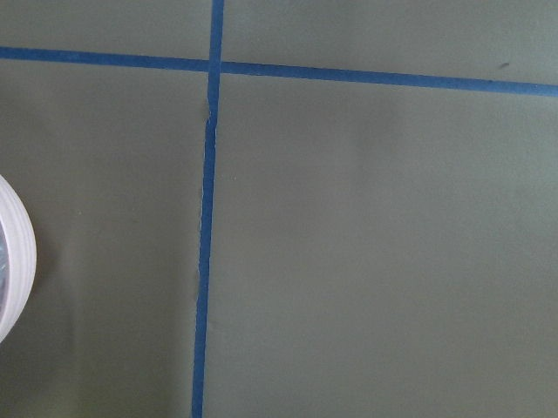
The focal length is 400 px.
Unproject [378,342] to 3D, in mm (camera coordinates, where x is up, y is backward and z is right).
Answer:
(-124, -369, 90)

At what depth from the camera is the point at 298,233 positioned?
361 millimetres

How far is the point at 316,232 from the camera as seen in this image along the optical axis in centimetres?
36.2

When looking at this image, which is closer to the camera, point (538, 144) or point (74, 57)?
point (74, 57)

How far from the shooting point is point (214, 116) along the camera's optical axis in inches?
13.87

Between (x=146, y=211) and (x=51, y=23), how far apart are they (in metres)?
0.18

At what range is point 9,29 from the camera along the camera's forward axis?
341 millimetres

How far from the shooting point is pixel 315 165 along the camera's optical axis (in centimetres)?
35.9

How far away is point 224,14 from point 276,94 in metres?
0.08

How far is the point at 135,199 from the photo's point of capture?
1.158 feet

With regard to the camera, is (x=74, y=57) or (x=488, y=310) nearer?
(x=74, y=57)

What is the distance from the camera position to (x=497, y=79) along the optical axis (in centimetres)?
36.2

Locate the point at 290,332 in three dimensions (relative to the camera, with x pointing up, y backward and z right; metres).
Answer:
(-0.113, -0.365, 0.010)

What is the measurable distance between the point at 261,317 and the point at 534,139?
0.30 meters

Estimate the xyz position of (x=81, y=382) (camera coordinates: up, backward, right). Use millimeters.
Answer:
(-156, -358, -177)

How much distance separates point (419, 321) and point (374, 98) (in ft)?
0.68

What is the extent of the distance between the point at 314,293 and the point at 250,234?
0.08 m

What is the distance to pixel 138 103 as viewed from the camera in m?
0.35

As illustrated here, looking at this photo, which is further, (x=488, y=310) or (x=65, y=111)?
(x=488, y=310)

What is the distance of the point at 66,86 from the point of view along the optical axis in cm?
34.6

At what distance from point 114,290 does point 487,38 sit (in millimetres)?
401
